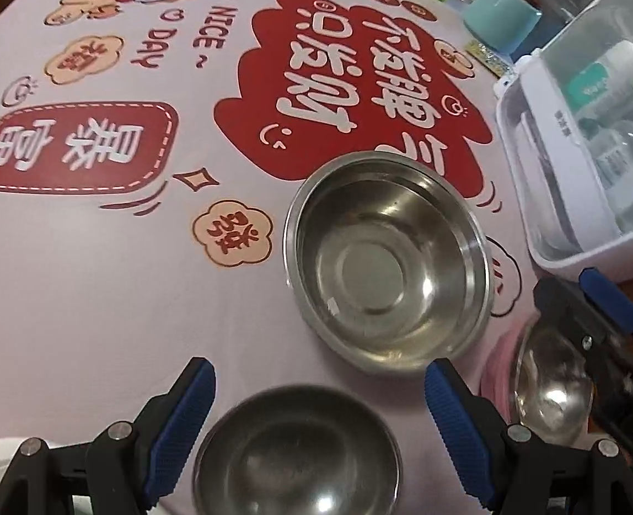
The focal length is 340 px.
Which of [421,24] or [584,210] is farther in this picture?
[421,24]

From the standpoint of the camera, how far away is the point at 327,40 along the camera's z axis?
0.33 m

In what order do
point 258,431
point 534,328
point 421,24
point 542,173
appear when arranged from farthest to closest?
point 421,24
point 542,173
point 534,328
point 258,431

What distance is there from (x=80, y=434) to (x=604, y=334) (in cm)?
29.5

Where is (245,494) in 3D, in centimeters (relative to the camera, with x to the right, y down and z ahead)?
(-3.9, 12.8, 15.0)

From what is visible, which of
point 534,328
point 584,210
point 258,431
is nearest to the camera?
point 258,431

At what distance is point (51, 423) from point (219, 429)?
136mm

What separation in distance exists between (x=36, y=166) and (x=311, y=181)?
231 mm

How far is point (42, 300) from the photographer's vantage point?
0.18 meters

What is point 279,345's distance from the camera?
21.8 cm

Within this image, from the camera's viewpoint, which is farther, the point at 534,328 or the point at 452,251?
the point at 452,251

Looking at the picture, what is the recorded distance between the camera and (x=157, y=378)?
0.19 m

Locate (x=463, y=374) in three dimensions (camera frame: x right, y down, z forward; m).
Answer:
(0.120, 0.094, 0.247)

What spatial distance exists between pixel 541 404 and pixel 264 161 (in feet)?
1.02

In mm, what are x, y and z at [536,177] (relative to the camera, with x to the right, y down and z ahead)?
(231, -87, 297)

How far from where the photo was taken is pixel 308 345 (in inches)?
8.78

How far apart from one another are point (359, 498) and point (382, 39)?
1.536 feet

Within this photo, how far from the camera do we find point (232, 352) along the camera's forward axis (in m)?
0.21

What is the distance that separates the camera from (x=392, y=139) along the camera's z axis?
0.997 ft

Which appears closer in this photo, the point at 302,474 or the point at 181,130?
the point at 302,474

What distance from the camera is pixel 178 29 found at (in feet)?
0.94

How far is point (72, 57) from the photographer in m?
0.24

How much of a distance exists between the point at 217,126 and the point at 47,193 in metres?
0.15
